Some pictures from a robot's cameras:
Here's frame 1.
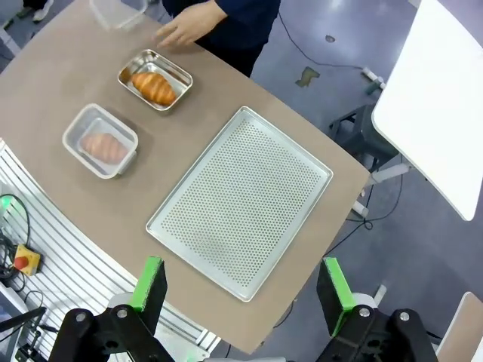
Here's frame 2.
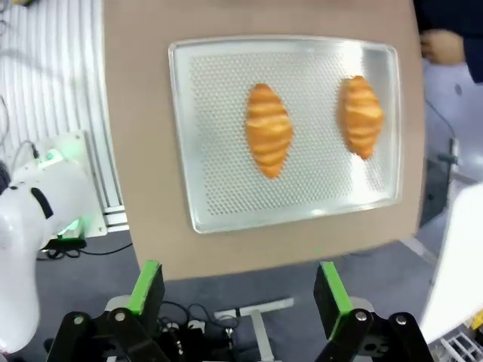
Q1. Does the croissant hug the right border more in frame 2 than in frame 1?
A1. Yes

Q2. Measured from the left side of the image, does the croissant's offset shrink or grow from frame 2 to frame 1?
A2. Shrink

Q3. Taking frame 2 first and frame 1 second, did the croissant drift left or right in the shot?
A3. Left

